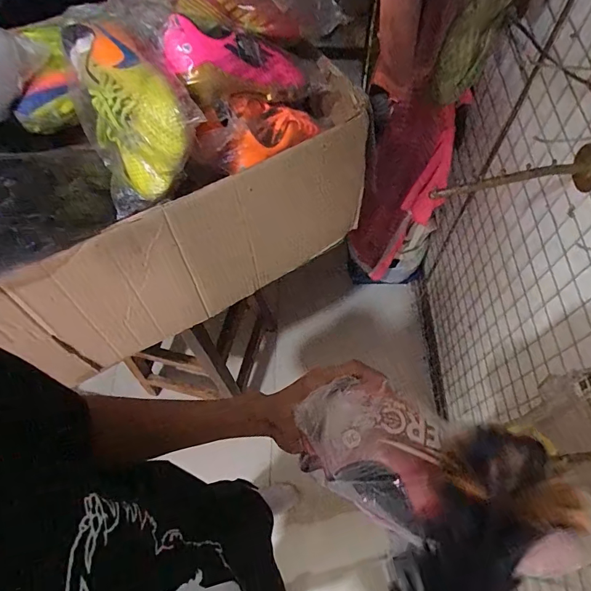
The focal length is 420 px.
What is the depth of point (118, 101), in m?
0.525
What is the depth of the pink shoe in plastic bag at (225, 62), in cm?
61.3
